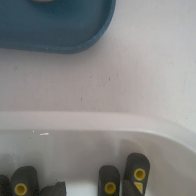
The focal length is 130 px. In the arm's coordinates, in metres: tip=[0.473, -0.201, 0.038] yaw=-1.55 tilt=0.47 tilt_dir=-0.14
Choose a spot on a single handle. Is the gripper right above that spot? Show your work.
Single handle: at (109, 188)
Spot straight below the gripper: (83, 171)
Offset right in the image ~ 0.017 m
Offset up in the image ~ -0.003 m
Image right, in the arm's axes = (cos(yaw), sin(yaw)) = (cos(-1.55), sin(-1.55)) = (0.021, -1.000)
Image up, in the arm's axes = (-sin(yaw), cos(yaw)) = (1.000, 0.021)
Move = offset right * image right + offset up * image up = 0.017 * (0.021, -1.000) + (-0.003) * (1.000, 0.021) = (-0.003, -0.017) m
New position = tip + move = (0.473, -0.201) + (-0.003, -0.017) = (0.470, -0.218) m
Distance to move = sqrt((-0.003)**2 + (-0.017)**2) = 0.017 m
Lined up (within 0.02 m)? 0.017 < 0.02, so yes
